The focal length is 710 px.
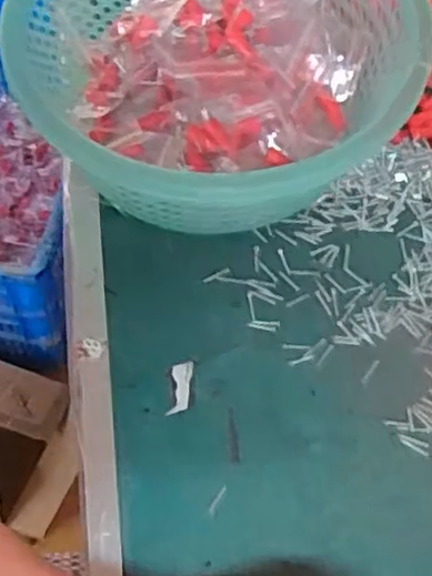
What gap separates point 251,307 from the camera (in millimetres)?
511

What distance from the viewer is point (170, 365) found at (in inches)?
18.94

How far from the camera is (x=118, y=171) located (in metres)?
0.420

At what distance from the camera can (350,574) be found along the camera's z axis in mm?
424

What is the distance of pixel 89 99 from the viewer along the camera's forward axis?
55.0 cm

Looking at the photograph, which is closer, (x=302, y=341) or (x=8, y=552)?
(x=8, y=552)

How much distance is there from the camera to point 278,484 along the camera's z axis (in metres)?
0.447

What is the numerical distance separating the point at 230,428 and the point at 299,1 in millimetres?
318

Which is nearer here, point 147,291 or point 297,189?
point 297,189

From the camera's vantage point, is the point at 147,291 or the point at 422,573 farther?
the point at 147,291

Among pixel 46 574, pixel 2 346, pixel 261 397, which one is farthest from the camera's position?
pixel 2 346

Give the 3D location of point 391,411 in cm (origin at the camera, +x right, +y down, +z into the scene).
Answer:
(11.6, 8.3, 47.9)

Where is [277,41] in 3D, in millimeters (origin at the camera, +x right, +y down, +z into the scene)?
(43, -178, 543)

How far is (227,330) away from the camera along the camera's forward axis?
0.502 m

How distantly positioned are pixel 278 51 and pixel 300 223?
0.124 meters

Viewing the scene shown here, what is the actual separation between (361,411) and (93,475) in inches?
7.15

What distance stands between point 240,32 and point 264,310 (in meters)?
0.210

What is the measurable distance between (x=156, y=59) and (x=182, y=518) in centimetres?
33.8

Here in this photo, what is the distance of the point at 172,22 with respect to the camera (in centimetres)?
54.8

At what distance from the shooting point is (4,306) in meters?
1.095

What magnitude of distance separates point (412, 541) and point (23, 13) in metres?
0.428

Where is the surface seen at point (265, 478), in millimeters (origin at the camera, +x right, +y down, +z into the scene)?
(32, 122, 449)

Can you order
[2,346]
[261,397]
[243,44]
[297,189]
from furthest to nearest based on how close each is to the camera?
1. [2,346]
2. [243,44]
3. [261,397]
4. [297,189]
